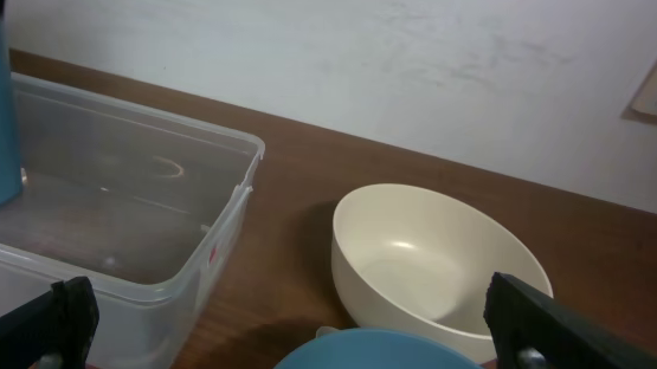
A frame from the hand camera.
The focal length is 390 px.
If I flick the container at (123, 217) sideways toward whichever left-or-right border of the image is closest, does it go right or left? Left.
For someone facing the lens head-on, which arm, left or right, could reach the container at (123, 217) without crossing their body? Right.
